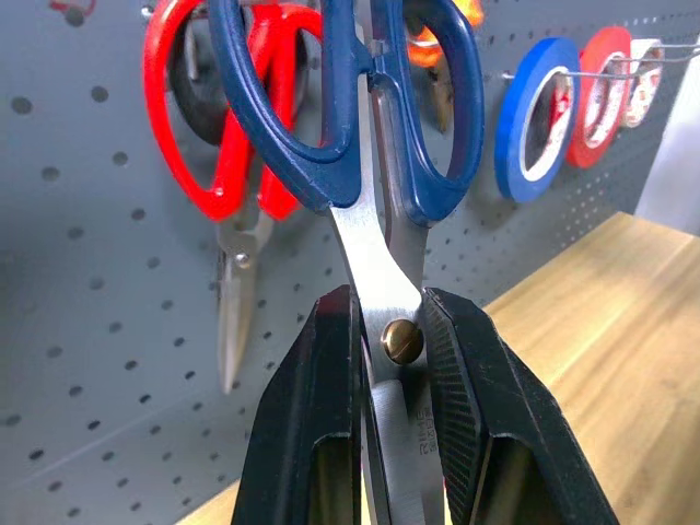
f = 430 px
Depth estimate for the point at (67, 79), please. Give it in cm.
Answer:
About 15.8 cm from the camera.
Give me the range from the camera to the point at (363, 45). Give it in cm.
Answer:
It's about 10.8 cm away.
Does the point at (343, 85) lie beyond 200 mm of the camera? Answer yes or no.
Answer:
No.
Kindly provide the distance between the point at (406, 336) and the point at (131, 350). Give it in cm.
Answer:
About 18.2 cm, straight-line.
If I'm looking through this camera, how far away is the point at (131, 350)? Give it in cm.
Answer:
That's 22.0 cm.
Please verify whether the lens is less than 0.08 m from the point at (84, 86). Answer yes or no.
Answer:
No.
